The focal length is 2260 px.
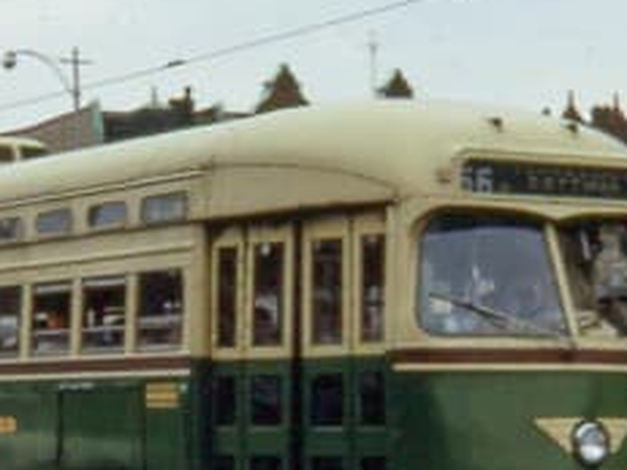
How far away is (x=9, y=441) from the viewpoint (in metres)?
14.8

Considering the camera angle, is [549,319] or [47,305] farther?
[47,305]

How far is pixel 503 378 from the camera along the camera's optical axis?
11.9 metres

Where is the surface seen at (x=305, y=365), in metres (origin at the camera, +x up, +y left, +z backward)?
(-0.72, 0.05, -12.43)

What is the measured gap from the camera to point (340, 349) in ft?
40.1

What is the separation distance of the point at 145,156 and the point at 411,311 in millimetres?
2590

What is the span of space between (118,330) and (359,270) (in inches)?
86.4

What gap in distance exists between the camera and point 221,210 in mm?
13054

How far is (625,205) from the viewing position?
1273 cm

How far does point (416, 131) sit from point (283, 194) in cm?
89

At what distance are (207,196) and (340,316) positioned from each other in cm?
134

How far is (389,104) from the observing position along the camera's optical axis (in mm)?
12598

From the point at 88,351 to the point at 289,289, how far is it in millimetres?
2022

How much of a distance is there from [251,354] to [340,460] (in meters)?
0.97

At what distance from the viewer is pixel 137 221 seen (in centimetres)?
1375

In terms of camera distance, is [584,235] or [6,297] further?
[6,297]

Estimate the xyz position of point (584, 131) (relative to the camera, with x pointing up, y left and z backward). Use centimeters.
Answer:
(59, -154, -1296)

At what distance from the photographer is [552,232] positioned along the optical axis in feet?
40.5

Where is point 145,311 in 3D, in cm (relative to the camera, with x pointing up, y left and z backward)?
(-46, 101, -1358)

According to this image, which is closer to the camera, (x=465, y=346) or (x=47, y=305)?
(x=465, y=346)

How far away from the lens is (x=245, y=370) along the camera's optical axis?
12813 millimetres
